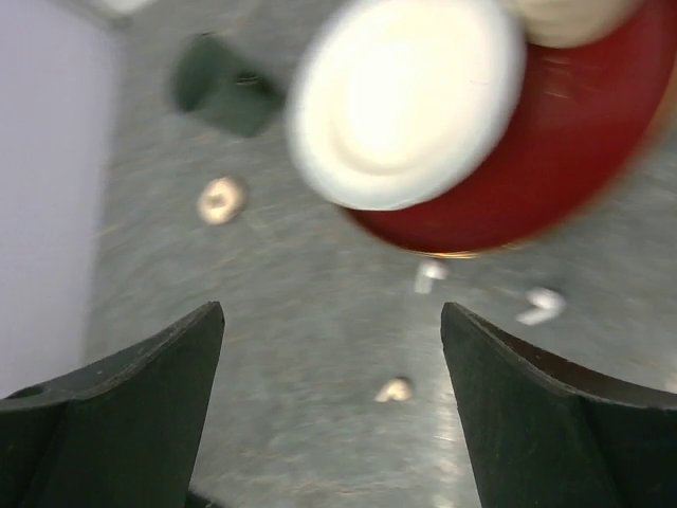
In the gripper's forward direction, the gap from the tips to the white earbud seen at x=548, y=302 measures 8.7 centimeters.
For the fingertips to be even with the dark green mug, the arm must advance 33.4 centimeters.
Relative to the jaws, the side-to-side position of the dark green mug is 9.3 centimeters left.
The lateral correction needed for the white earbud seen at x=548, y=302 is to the right.
